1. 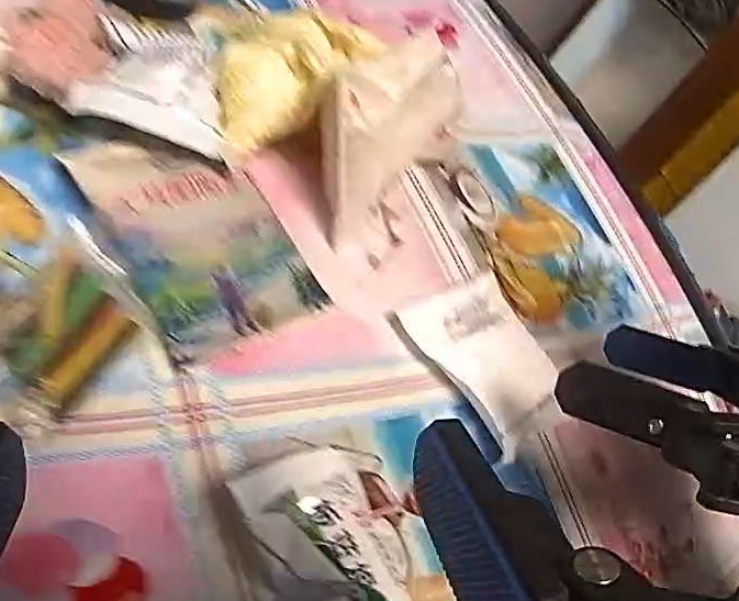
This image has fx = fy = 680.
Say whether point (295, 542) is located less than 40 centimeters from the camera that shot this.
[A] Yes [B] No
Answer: [A] Yes
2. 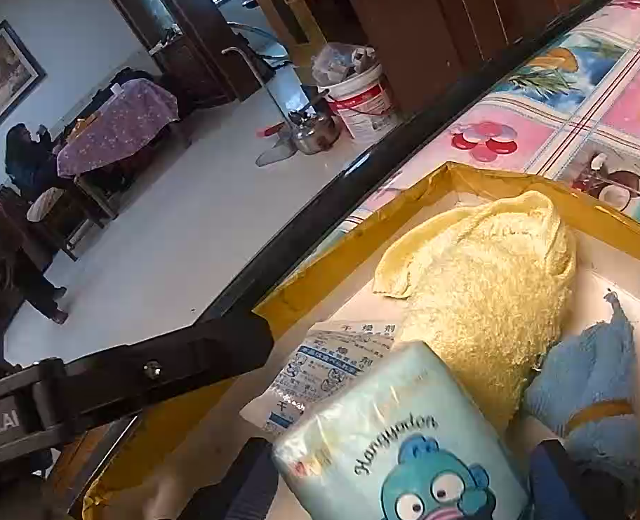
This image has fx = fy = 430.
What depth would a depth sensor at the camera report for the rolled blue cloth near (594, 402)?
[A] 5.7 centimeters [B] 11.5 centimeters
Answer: [B] 11.5 centimeters
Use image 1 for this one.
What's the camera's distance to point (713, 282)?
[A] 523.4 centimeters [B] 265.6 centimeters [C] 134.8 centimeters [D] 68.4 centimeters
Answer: [C] 134.8 centimeters
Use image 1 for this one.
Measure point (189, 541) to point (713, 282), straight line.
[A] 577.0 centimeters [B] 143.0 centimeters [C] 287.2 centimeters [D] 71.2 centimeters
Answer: [B] 143.0 centimeters
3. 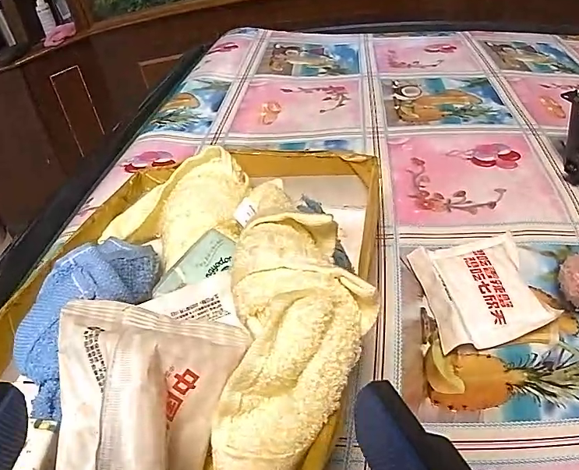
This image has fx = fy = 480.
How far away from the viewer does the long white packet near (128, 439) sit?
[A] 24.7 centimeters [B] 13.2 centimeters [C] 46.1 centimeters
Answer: [B] 13.2 centimeters
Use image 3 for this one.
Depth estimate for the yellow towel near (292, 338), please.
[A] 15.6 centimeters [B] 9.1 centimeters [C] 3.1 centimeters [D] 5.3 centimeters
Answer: [A] 15.6 centimeters
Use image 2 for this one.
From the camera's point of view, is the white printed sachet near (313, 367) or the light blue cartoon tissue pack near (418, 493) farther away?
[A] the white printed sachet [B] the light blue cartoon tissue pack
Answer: [A] the white printed sachet
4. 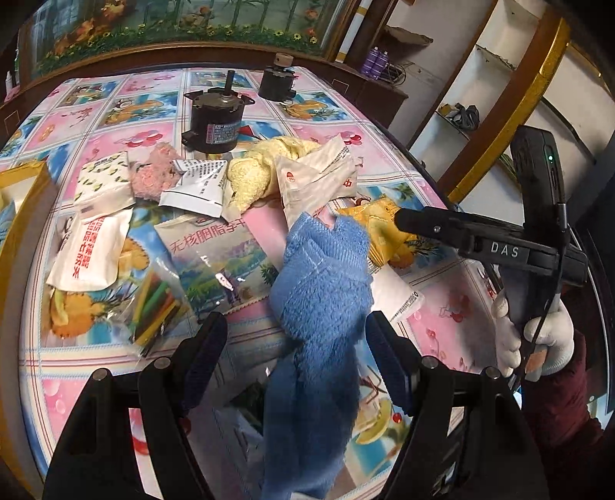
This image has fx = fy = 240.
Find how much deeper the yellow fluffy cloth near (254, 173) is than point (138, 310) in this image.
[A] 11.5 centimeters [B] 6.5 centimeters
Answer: [B] 6.5 centimeters
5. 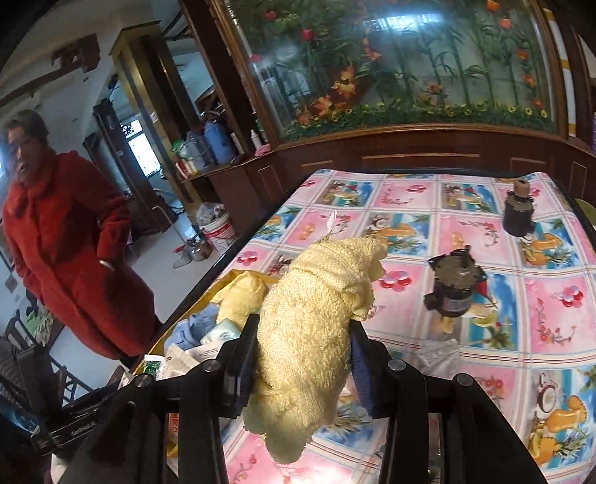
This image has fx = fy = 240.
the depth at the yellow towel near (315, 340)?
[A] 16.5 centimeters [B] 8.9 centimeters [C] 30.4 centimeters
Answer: [B] 8.9 centimeters
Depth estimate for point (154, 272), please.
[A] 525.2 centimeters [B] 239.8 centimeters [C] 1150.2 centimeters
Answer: [B] 239.8 centimeters
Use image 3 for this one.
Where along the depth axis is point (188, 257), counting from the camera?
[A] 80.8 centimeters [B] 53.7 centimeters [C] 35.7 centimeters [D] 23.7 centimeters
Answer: [D] 23.7 centimeters
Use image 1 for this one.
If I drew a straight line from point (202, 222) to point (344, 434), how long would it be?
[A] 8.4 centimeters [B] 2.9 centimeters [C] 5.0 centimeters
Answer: [A] 8.4 centimeters
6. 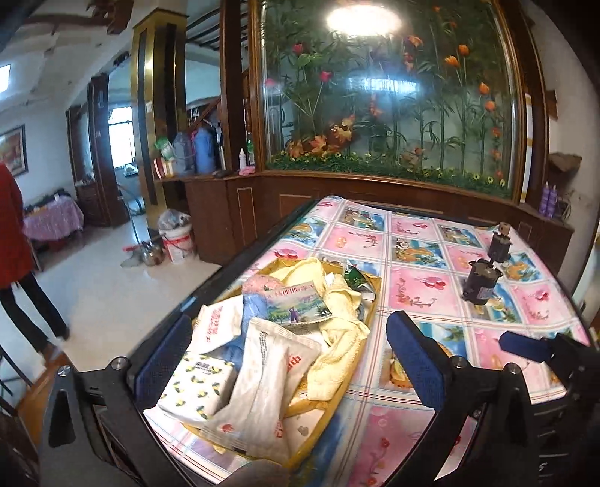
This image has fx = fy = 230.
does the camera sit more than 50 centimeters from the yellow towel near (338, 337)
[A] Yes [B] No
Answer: [B] No
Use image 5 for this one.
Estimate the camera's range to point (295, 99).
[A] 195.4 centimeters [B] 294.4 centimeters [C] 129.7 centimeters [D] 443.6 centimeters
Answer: [C] 129.7 centimeters
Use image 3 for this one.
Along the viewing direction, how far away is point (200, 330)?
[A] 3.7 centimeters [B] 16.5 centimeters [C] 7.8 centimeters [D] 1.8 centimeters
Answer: [B] 16.5 centimeters
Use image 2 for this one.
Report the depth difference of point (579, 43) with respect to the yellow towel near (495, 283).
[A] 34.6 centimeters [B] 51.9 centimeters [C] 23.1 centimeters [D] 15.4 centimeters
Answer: [D] 15.4 centimeters
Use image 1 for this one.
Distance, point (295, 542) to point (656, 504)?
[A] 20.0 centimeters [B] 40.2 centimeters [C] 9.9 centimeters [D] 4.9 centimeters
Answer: [A] 20.0 centimeters
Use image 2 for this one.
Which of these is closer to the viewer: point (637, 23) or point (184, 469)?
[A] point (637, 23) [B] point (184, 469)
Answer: [B] point (184, 469)
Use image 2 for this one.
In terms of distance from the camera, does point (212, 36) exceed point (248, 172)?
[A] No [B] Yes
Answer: [B] Yes
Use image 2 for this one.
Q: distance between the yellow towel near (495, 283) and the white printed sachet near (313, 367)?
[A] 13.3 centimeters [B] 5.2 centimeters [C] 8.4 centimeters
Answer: [C] 8.4 centimeters
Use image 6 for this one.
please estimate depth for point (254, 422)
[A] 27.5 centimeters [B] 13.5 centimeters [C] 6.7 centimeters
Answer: [B] 13.5 centimeters
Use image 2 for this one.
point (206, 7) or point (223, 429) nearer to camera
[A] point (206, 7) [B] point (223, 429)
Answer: [B] point (223, 429)
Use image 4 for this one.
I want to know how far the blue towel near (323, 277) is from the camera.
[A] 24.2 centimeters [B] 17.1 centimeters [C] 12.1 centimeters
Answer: [C] 12.1 centimeters
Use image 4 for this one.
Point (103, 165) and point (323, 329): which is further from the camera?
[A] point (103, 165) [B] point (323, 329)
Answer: [A] point (103, 165)
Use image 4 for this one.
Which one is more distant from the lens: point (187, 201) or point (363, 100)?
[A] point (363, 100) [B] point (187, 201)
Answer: [A] point (363, 100)
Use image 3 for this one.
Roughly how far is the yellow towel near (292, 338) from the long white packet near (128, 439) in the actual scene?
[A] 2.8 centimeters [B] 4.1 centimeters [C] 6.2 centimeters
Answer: [C] 6.2 centimeters
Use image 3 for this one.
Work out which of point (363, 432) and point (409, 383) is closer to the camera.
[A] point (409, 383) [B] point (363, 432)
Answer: [B] point (363, 432)
